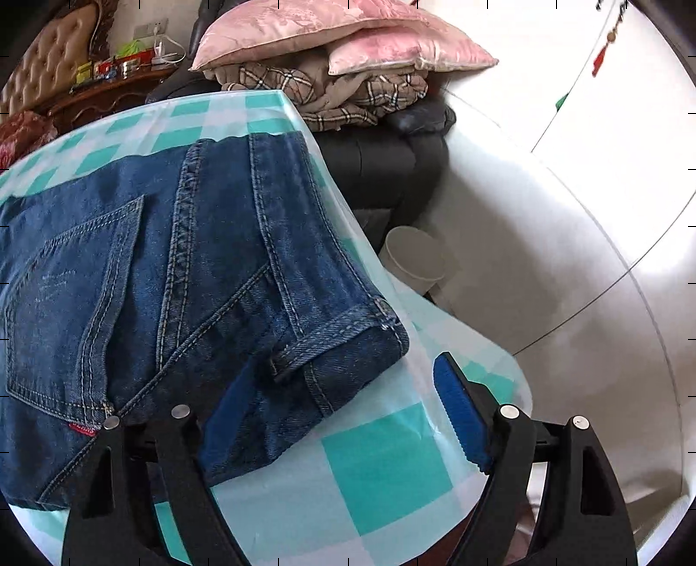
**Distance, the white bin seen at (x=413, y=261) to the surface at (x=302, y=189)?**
roughly 0.784 m

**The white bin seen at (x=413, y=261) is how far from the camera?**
0.896 m from the camera.

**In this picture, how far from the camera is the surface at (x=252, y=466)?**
0.094 m, roughly.

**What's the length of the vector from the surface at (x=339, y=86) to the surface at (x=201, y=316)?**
Around 0.687 m, point to point.

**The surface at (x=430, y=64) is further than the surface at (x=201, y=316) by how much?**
0.423 m more distance.

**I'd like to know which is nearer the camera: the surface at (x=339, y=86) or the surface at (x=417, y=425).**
Should be the surface at (x=417, y=425).

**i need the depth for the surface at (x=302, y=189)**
Its depth is about 0.152 m.

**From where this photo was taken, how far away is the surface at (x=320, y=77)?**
It's 0.518 m away.

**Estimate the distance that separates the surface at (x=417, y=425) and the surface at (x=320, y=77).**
I get 0.727 m.

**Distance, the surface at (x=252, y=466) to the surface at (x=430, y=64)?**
approx 0.867 m

